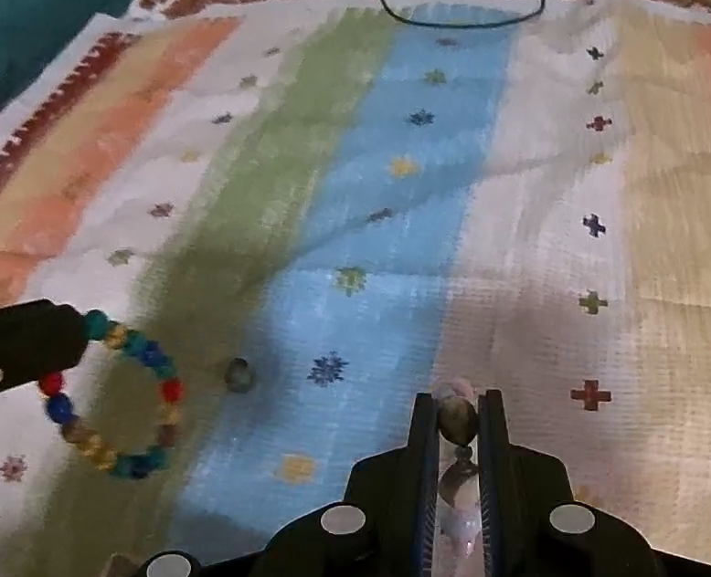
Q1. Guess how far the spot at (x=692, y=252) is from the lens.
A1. 11.5 inches.

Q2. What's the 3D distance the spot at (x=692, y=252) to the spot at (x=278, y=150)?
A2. 12.6 inches.

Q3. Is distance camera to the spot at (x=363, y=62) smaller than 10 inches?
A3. No.

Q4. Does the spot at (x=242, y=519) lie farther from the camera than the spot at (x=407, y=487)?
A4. Yes.

